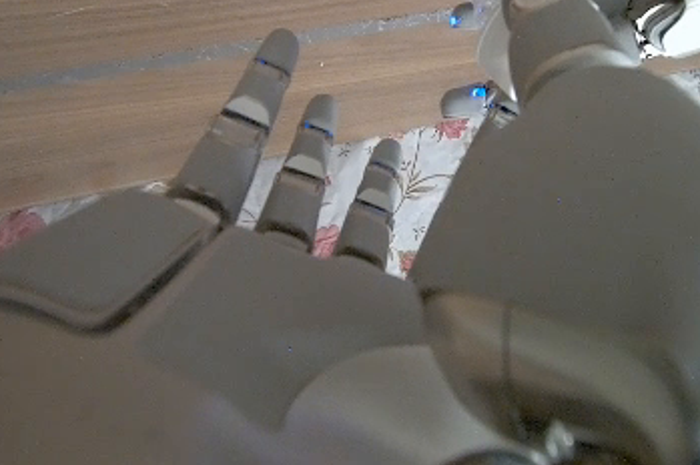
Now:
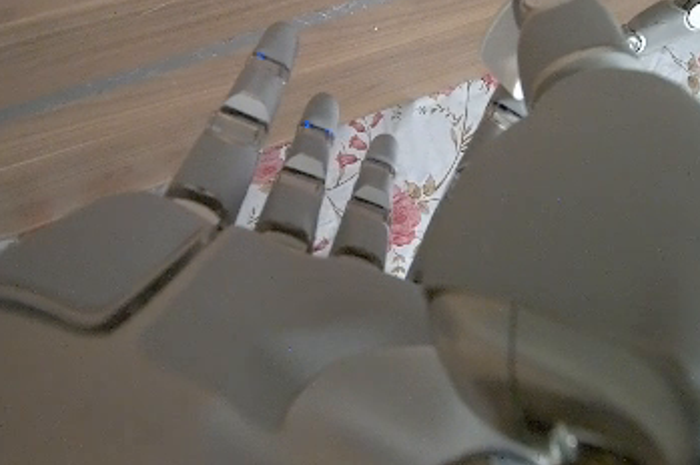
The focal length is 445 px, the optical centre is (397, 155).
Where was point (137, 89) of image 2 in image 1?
[49, 93]
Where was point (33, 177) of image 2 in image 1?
out of view
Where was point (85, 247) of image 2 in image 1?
on the gripper
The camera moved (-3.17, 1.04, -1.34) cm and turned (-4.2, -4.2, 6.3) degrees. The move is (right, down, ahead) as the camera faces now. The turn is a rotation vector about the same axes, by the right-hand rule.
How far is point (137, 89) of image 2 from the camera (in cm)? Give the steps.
Match in image 1: (49, 93)
Lens distortion: small
Without the rotation = (49, 93) rotated by (4.2, 4.2, -6.3) degrees = (90, 99)
Disparity in x = 90 - 137 = -47 px
Pixels from centre = 90 - 397 = -307 px
Depth = (focal length × move right - pixels from centre × move ahead) / disparity = (445 × (-3.17) - (-307) × (-1.34)) / (-47) = (-1410.65 - 411.38) / (-47) = -1822.03 / (-47) = 38.8 cm
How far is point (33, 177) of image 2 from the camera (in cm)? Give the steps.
Match in image 1: out of view, so can't triangulate
Depth by eye ≈ 45.5 cm
